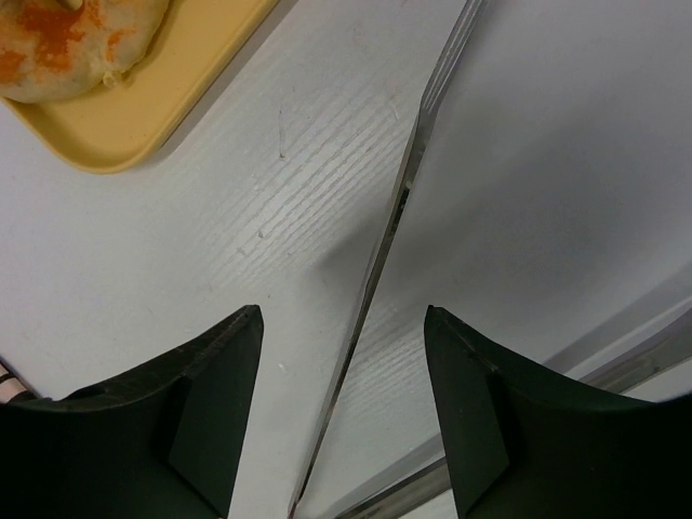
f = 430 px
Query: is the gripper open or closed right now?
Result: Open, jaws apart
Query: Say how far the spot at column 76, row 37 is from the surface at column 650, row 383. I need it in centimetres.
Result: Approximately 26.5 cm
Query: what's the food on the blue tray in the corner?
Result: The tray is yellow, not blue, and it holds a pale, curved bread-like item with orange patches on top.
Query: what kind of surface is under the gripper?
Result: A white surface with faint wood grain
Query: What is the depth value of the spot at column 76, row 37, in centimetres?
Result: Approximately 16.1 cm
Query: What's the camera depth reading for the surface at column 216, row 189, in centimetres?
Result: Approximately 18.7 cm
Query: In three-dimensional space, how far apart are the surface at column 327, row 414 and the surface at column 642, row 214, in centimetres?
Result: Approximately 15.7 cm
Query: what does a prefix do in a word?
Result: It attaches to the front of a word and changes its meaning, like "un" in "unhappy".
